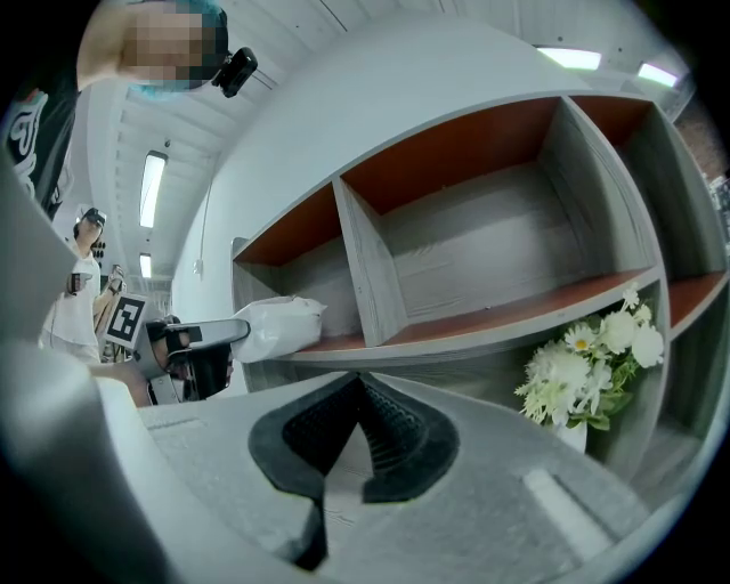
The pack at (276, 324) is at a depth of 0.206 m.
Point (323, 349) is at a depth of 0.196 m.
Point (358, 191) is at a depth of 0.224 m.
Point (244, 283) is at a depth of 0.342 m.
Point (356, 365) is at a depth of 0.305 m.
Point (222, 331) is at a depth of 0.172 m.
